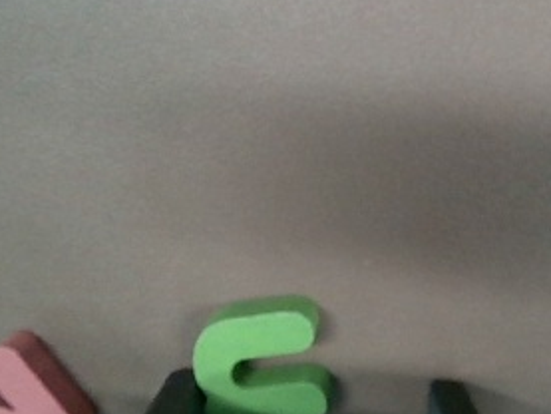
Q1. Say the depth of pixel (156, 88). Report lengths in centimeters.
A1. 14.7

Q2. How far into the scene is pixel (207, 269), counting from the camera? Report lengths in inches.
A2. 6.1

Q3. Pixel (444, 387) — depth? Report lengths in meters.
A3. 0.149

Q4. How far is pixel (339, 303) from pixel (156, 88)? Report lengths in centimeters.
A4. 5.4

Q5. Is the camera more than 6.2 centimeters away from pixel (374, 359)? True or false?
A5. true

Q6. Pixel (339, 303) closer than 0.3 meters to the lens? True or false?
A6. true

